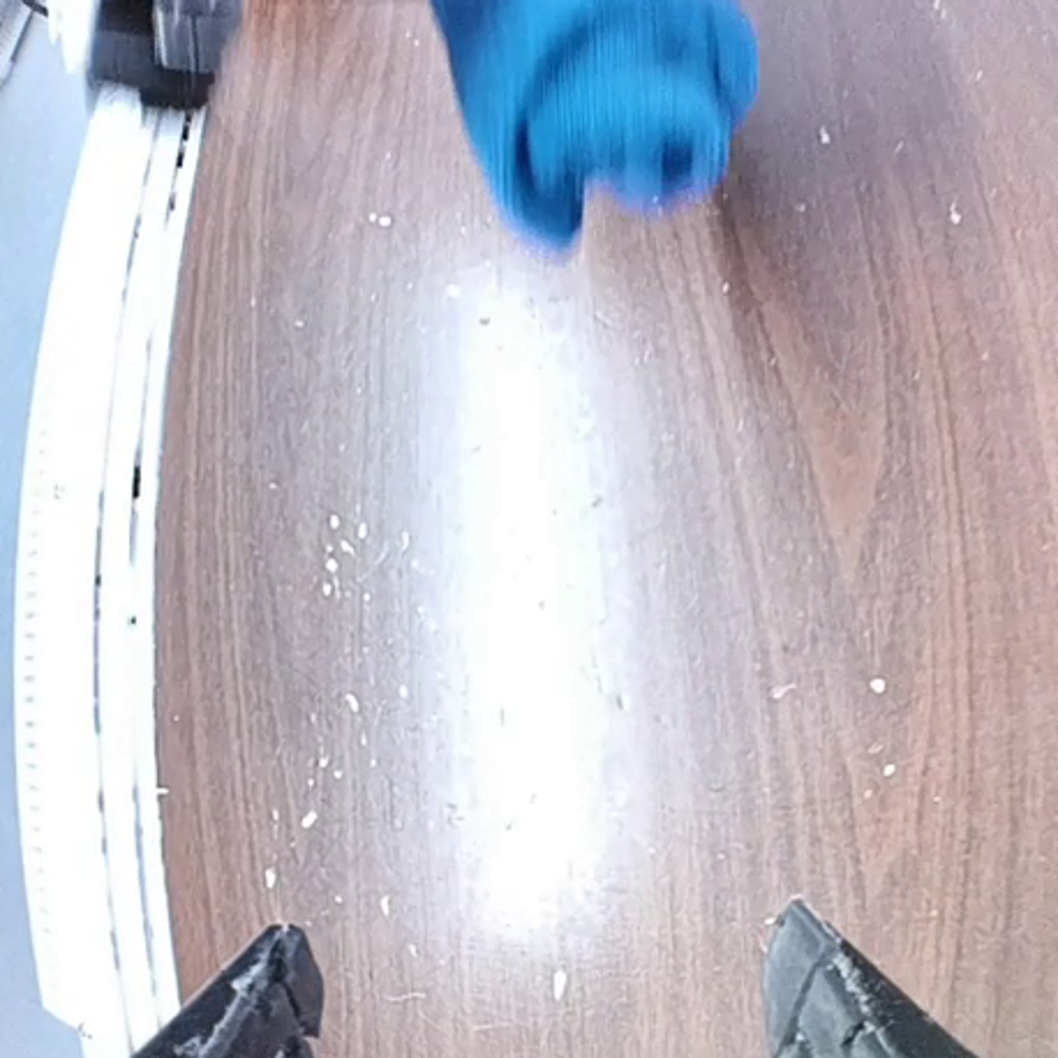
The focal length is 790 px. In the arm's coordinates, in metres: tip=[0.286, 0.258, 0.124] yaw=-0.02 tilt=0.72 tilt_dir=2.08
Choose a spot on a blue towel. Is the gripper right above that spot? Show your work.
Blue towel: at (620, 93)
Spot straight below the gripper: (720, 827)
Gap right in the picture ≈ 0.011 m (as if seen from straight overhead; perspective puts the point's pixel left of the landing spot)
Gap up in the picture ≈ 0.149 m
Picture right, in the arm's axes = (cos(yaw), sin(yaw)) = (cos(-0.02), sin(-0.02)) = (1.000, -0.020)
Picture up, in the arm's axes = (-sin(yaw), cos(yaw)) = (0.020, 1.000)
Move = gap right × picture right + gap up × picture up = 0.011 × (1.000, -0.020) + 0.149 × (0.020, 1.000) = (0.014, 0.149) m
Target = tip + move = (0.286, 0.258) + (0.014, 0.149) = (0.300, 0.407) m
Length of the move = √(0.014² + 0.149²) = 0.150 m
Lined up (within 0.02 m)? 0.150 ≥ 0.02, so no
